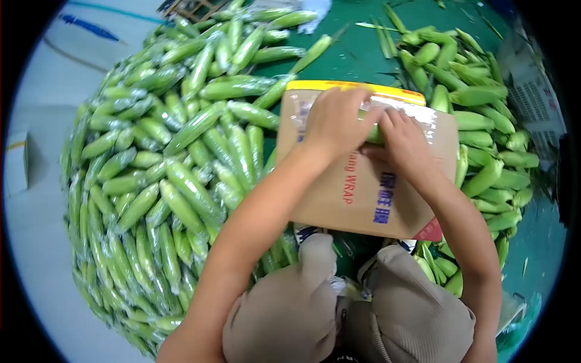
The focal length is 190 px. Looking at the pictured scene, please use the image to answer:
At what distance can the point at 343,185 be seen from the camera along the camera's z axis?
38.0 centimetres

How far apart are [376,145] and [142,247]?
697 mm

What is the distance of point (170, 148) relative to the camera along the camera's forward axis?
483 mm

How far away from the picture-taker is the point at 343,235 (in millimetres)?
588

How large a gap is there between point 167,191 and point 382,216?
0.583 meters

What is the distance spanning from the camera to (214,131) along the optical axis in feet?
1.817

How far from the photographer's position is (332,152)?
25.5cm

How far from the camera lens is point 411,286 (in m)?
0.220

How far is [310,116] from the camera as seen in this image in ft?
0.895

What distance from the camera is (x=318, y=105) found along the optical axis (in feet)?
0.857

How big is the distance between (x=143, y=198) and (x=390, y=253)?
0.711 m

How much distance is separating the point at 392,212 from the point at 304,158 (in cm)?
24.4

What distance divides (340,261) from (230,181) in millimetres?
456

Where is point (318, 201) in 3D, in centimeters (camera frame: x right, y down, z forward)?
(6.5, 4.3, 40.0)

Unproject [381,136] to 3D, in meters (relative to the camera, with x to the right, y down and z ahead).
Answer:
(0.165, -0.081, 0.295)

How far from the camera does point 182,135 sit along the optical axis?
1.597 ft

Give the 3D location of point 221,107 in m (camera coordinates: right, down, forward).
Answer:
(-0.214, -0.238, 0.539)

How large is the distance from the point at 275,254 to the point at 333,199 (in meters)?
0.296
